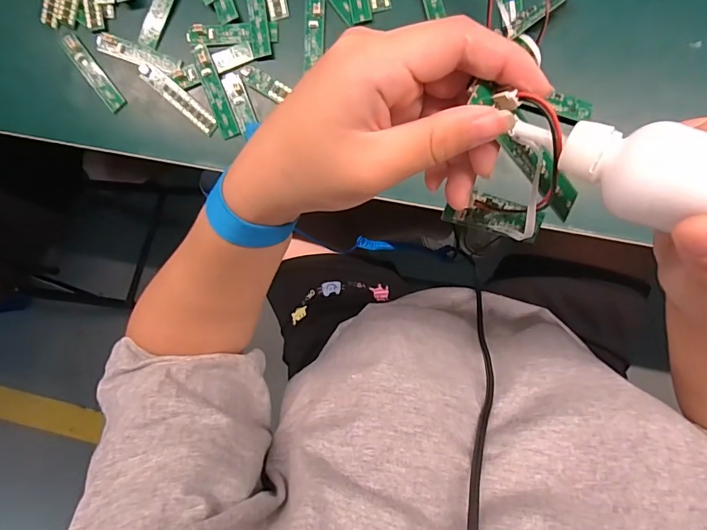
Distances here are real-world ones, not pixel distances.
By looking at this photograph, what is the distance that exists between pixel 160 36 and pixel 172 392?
0.331m

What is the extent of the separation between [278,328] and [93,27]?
0.399m

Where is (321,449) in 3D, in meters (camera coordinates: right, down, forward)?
(-0.018, 0.103, 0.234)

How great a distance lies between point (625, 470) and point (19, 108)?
1.931 feet

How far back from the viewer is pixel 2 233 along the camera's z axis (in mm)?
733

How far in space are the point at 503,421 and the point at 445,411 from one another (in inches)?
1.54

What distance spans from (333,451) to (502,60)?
207mm

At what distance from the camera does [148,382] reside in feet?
0.815

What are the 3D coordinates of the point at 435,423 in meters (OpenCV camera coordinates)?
(0.048, 0.093, 0.242)

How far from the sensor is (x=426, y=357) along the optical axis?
0.307 meters

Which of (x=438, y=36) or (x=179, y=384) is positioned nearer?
(x=438, y=36)

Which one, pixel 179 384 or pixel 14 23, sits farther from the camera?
pixel 14 23

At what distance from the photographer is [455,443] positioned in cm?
23.5

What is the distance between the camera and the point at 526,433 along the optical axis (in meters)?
0.240

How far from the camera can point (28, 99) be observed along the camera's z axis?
16.83 inches

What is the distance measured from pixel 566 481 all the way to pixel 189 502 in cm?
19.8

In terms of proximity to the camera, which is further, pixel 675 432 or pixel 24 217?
pixel 24 217

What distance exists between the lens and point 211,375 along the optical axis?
0.280 metres

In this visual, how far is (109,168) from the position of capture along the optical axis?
0.972 m

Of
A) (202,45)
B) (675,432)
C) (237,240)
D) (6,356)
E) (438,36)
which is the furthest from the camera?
(6,356)

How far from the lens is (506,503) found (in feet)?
0.705

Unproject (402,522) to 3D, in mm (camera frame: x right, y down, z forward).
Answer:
(24, 123, 198)

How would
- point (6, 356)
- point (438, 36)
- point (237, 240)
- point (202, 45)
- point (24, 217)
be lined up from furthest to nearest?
point (6, 356), point (24, 217), point (202, 45), point (237, 240), point (438, 36)
